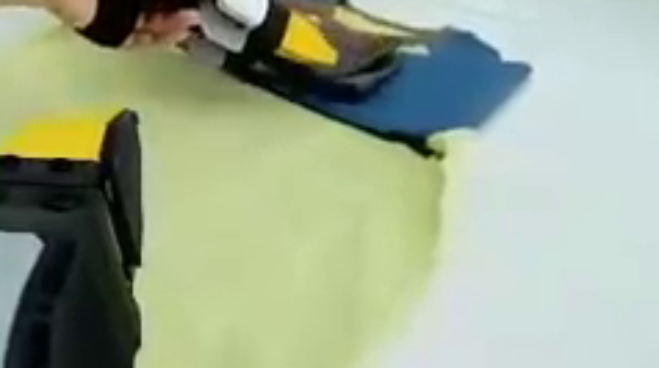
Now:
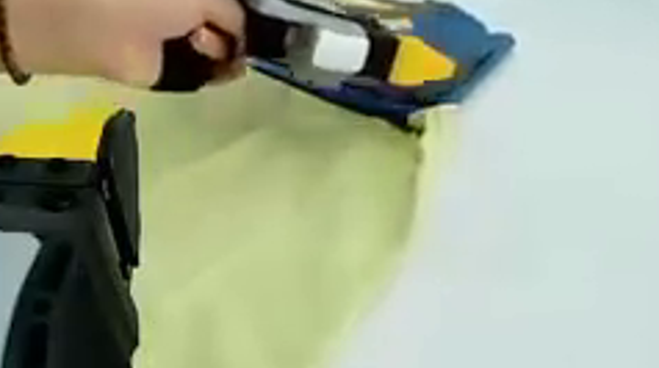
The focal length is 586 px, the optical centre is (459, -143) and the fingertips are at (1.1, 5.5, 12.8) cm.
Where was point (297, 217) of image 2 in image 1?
[319, 235]
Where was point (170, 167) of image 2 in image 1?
[187, 184]
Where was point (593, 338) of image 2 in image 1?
[609, 355]
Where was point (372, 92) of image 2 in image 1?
[389, 116]
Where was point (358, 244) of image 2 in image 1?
[382, 264]
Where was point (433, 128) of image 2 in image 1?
[452, 153]
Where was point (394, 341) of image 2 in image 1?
[418, 356]
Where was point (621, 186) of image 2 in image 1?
[635, 211]
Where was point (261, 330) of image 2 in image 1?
[291, 344]
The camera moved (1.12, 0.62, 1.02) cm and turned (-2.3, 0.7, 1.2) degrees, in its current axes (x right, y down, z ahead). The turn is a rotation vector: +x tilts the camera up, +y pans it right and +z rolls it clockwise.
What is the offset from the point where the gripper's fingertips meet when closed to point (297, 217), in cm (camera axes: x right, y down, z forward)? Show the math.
Same point in image 1: (319, 235)
Lens distortion: too large to triangulate
Estimated depth ~ 23.9 cm
Right of the camera ~ -7.9 cm
Down from the camera ~ 17.6 cm
Offset = (right, down, depth) - fingertips = (-7.9, 17.6, 23.9) - (1.1, 5.5, 12.8) = (-9.0, 12.1, 11.1) cm
Would closing now pinch that exact spot? no
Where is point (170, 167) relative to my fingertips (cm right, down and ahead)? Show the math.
Same point in image 1: (187, 184)
Lens distortion: too large to triangulate
Estimated depth ~ 25.5 cm
Right of the camera ~ -15.6 cm
Down from the camera ~ 16.8 cm
Offset = (right, down, depth) - fingertips = (-15.6, 16.8, 25.5) - (1.1, 5.5, 12.8) = (-16.7, 11.3, 12.7) cm
Would closing now pinch that exact spot? no
